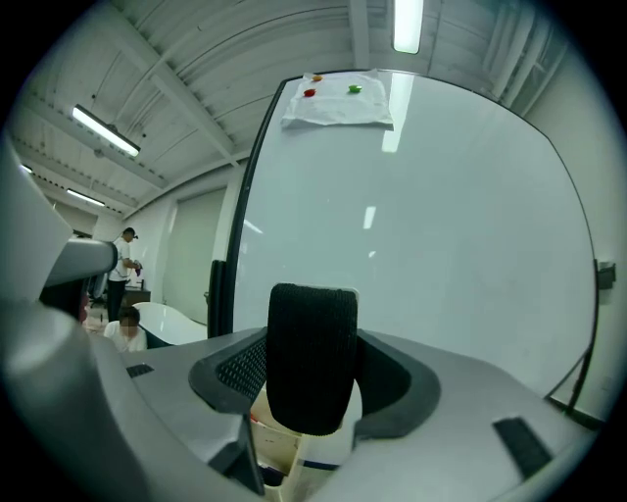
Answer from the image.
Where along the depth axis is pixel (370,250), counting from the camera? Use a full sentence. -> In this image, the depth of pixel (370,250) is roughly 15.5 centimeters.
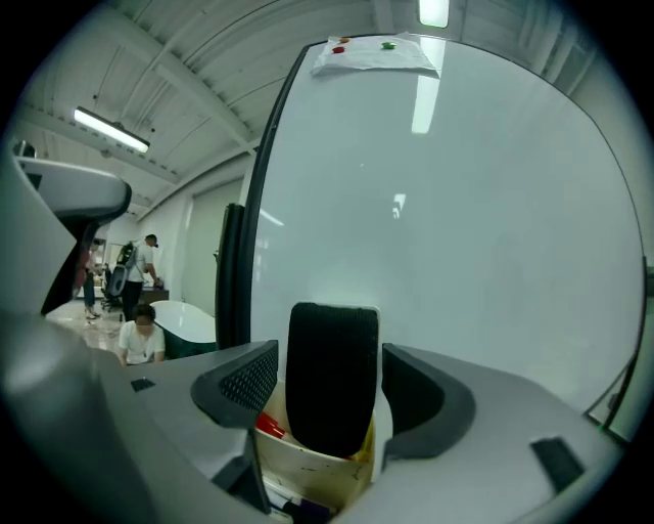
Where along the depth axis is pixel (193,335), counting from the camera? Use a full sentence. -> In this image, the depth of pixel (193,335) is roughly 111.7 centimeters.
